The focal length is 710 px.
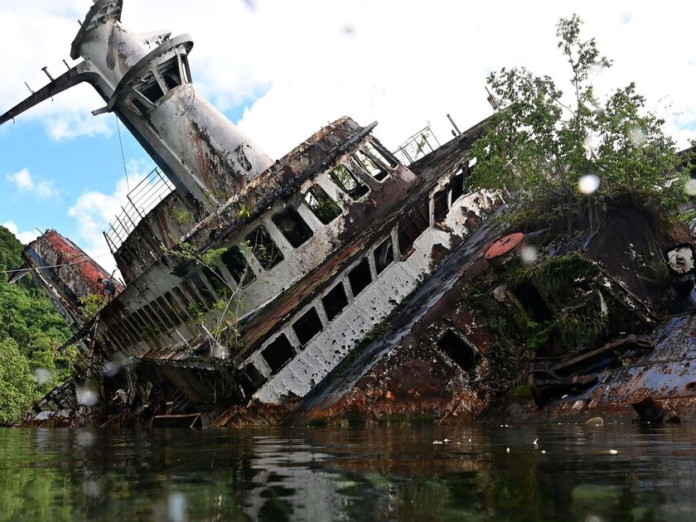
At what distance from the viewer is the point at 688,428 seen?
22.9ft

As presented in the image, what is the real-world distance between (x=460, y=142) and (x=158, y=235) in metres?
9.89

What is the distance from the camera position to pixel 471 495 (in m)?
2.43

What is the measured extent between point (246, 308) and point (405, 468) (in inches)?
519

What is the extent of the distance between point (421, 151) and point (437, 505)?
2332 centimetres

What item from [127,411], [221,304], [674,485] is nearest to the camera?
[674,485]

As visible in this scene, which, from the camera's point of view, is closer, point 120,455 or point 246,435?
point 120,455

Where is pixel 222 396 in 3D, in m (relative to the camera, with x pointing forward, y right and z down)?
(14.24, -2.52, 2.71)

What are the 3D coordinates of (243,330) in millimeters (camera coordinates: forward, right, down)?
(15182, -2239, 1478)

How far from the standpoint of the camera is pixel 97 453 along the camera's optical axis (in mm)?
5586

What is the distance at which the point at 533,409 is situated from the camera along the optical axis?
1096 centimetres

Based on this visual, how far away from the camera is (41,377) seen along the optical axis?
49.4 meters

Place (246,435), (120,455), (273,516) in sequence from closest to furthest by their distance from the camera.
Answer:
1. (273,516)
2. (120,455)
3. (246,435)

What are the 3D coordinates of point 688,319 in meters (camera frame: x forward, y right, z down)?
(11.45, 5.46, 0.94)

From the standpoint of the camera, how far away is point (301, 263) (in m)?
16.8

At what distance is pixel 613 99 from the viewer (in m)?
13.2

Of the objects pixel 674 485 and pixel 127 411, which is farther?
pixel 127 411

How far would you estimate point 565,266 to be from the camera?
11.7 metres

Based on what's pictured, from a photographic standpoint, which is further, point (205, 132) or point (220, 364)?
point (205, 132)

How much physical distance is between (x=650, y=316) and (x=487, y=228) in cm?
583

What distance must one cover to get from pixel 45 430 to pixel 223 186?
8314 millimetres

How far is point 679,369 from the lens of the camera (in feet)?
32.7

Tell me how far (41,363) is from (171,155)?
35.8 meters
